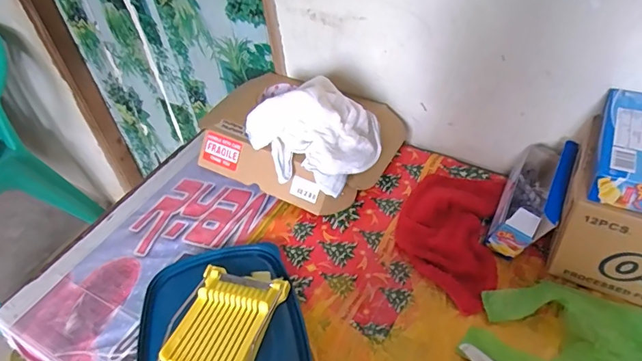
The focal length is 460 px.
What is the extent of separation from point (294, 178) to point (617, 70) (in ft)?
1.592

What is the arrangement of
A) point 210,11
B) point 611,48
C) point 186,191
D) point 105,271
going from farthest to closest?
point 210,11
point 186,191
point 105,271
point 611,48

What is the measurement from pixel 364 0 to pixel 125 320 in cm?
60.9

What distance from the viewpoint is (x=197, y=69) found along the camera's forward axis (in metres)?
1.225

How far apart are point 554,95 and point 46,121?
1.785m

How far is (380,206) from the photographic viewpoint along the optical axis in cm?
77.0

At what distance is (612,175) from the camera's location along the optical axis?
513mm

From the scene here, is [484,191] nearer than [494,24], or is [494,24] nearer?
[494,24]

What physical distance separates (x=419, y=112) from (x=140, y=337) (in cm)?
57.5

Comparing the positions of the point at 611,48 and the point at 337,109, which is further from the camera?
the point at 337,109

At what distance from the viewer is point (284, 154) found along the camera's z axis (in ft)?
2.488

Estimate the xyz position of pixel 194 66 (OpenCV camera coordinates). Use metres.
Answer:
(-0.339, -0.304, 1.222)

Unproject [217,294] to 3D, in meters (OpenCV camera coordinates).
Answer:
(-0.146, 0.161, 0.646)

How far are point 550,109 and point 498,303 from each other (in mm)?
307

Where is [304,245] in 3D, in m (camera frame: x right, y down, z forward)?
(-0.025, 0.102, 0.723)

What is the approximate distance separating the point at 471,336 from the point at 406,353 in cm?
8.7

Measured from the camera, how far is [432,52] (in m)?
0.744

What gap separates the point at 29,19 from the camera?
1469 millimetres

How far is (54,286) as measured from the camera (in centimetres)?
69.2

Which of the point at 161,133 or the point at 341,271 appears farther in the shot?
the point at 161,133

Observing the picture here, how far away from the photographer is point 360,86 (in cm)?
85.6

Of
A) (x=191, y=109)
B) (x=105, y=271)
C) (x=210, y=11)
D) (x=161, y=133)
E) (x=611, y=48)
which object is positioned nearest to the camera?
(x=611, y=48)

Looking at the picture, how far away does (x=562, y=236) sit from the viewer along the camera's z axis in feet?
1.954
